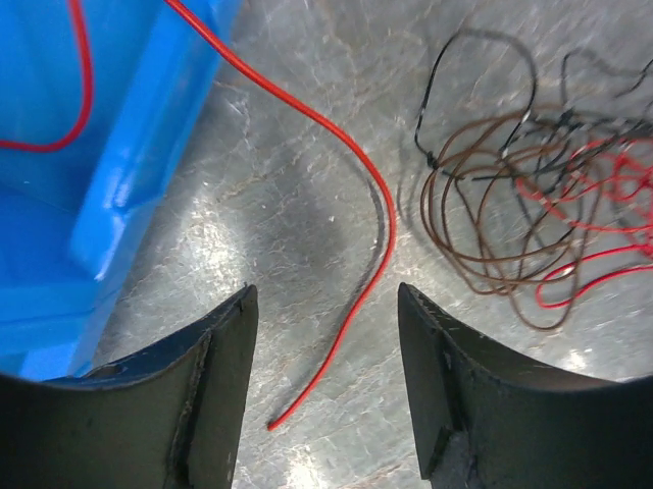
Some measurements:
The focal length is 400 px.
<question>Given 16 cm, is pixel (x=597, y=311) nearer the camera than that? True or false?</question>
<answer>false</answer>
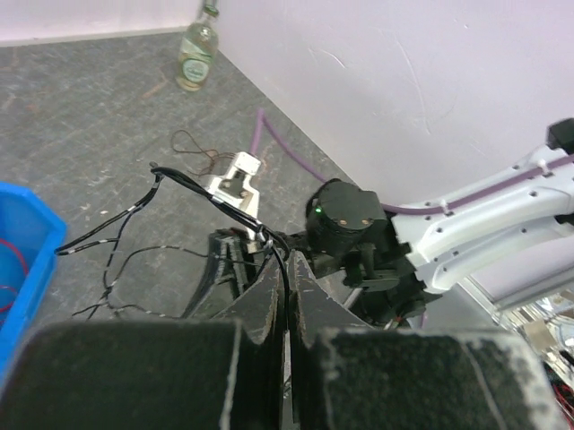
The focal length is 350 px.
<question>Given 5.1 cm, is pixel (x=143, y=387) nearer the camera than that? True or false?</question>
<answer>true</answer>
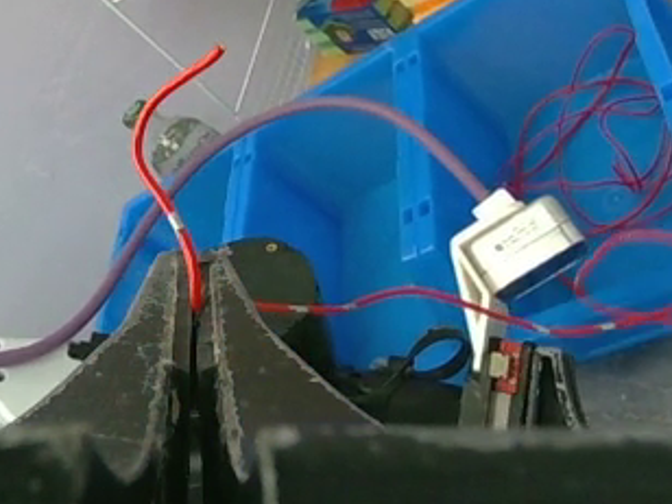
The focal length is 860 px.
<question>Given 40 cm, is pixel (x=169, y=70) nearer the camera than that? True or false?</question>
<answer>false</answer>
